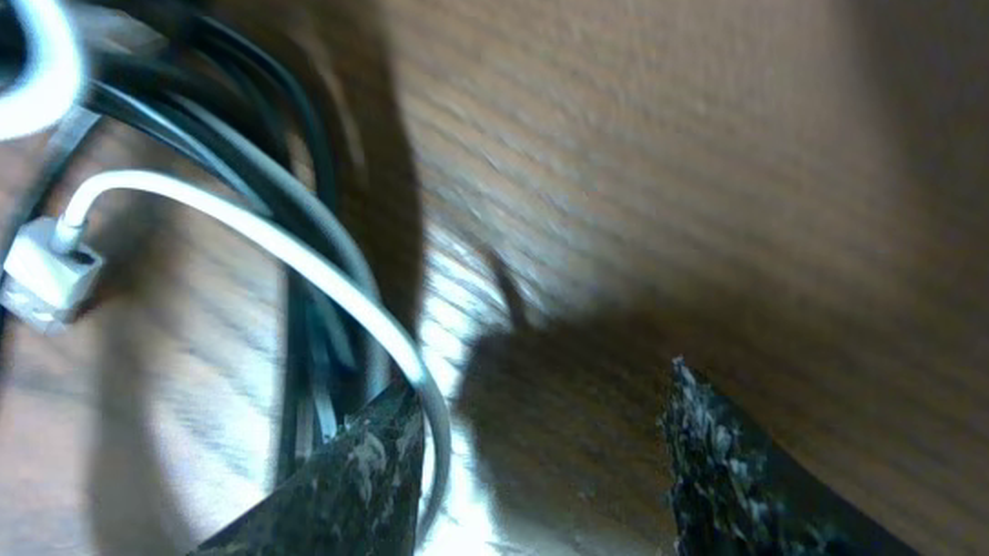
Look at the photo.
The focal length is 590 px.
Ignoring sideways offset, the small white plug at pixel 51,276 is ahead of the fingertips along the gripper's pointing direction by 1.4 in.
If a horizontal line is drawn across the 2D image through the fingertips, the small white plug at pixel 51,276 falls above it.
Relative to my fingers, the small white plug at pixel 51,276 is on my left.
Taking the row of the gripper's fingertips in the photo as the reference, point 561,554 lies below it.
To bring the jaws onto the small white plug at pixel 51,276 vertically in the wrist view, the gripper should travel 0.4 in up.
